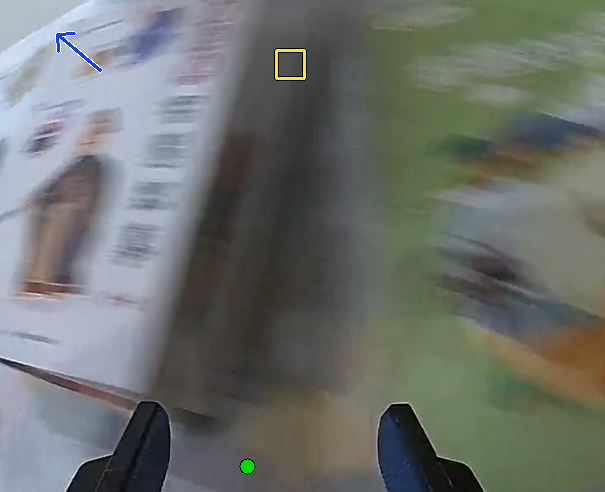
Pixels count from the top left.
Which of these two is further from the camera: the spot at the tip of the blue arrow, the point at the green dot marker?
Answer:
the spot at the tip of the blue arrow
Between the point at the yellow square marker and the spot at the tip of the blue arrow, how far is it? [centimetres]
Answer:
42.5 cm
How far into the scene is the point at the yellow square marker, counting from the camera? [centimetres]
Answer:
22.9 cm
